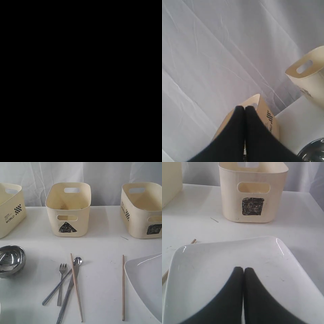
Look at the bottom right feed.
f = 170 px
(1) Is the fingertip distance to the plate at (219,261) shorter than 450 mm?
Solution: Yes
